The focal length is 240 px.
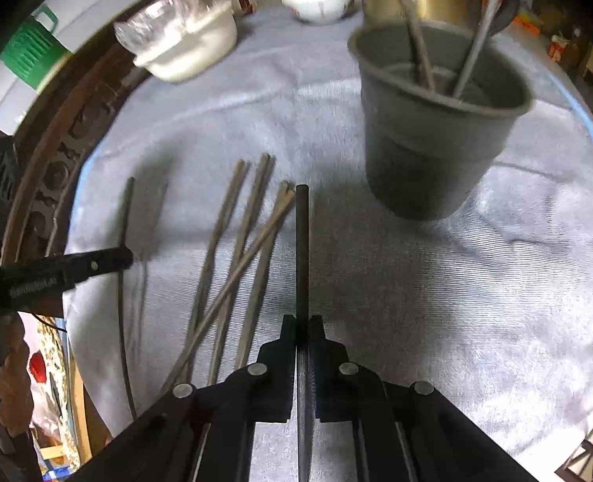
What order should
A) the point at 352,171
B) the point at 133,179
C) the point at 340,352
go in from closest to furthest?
the point at 340,352, the point at 352,171, the point at 133,179

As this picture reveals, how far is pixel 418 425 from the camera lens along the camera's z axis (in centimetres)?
4.6

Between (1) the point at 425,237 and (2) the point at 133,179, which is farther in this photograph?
(2) the point at 133,179

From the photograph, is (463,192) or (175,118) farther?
(175,118)

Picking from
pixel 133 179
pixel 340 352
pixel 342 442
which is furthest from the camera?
pixel 133 179

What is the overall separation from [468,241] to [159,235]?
236 mm

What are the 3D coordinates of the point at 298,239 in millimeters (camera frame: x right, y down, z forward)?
(1, -1, 134)

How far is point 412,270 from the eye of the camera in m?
0.13

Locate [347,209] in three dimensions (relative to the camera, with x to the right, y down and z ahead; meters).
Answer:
(0.032, -0.020, 0.150)

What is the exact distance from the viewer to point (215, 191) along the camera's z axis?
0.18 meters

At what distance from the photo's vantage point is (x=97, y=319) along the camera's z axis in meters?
0.19

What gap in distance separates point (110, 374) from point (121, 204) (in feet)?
0.62

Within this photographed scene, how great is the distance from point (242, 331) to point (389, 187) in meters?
0.12

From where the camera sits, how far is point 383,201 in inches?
5.65

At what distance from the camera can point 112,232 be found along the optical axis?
0.22 meters

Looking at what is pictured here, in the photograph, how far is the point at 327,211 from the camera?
0.504 ft

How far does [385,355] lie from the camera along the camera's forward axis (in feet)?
0.38

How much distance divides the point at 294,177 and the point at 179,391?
0.483ft

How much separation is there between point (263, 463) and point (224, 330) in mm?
100

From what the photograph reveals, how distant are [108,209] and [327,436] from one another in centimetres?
32.4

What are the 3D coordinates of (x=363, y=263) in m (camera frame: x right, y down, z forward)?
(0.039, 0.013, 0.137)

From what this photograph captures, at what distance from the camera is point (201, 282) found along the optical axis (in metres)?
0.16
